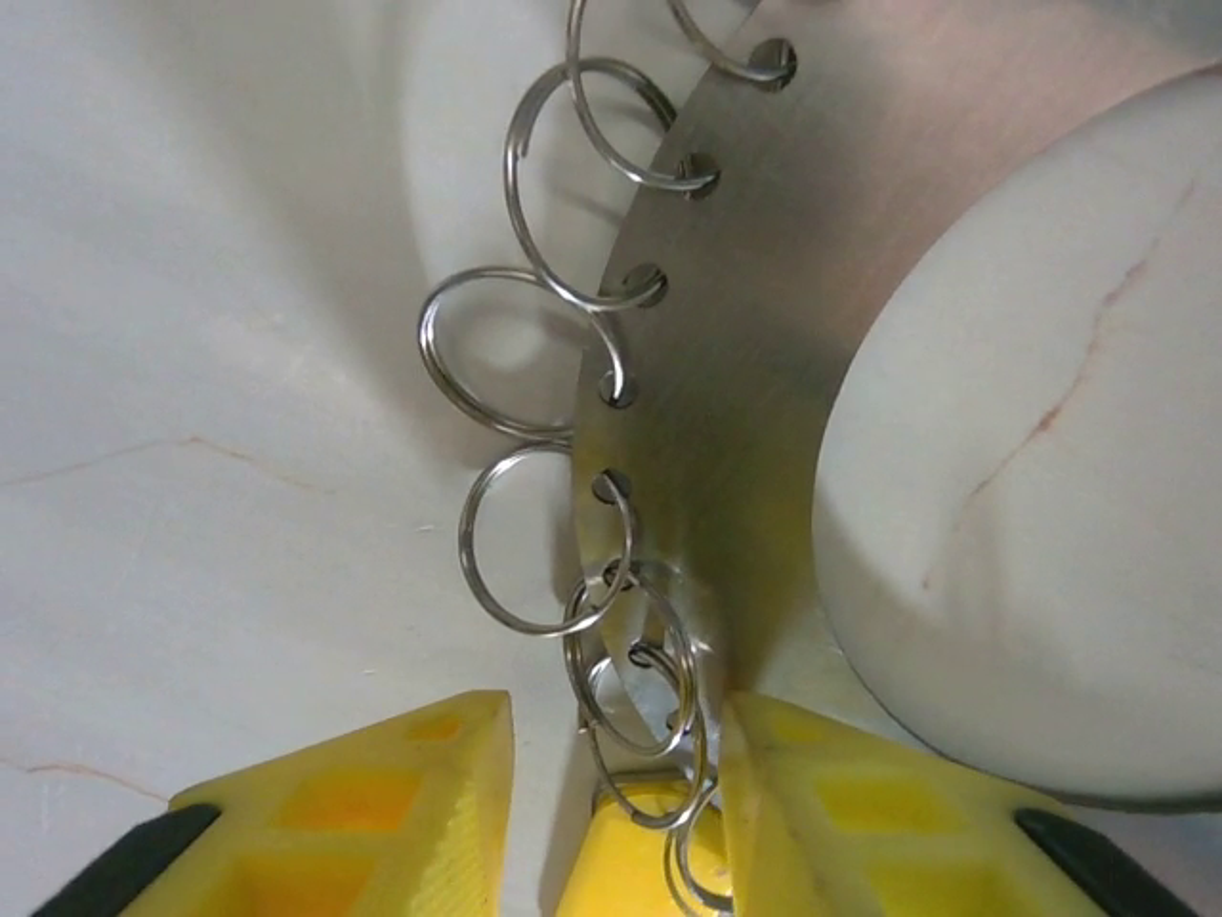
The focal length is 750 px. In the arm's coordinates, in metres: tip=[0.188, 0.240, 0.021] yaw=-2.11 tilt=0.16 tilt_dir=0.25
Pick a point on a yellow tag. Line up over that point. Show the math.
Yellow tag: at (642, 864)
Where the gripper would land: (622, 697)
Error right in the image: about 0.003 m
Error up in the image: about -0.027 m
Image right, in the arm's axes = (cos(yaw), sin(yaw)) = (cos(-2.11), sin(-2.11)) = (-0.513, -0.858)
Image up, in the arm's axes = (-sin(yaw), cos(yaw)) = (0.858, -0.513)
Move = error right * image right + error up * image up = 0.003 * (-0.513, -0.858) + (-0.027) * (0.858, -0.513) = (-0.025, 0.011) m
New position = tip + move = (0.188, 0.240) + (-0.025, 0.011) = (0.163, 0.251) m
Length of the move = sqrt((-0.025)^2 + 0.011^2) = 0.027 m
Lined up before the move (within 0.02 m)? 0.027 >= 0.02, so no
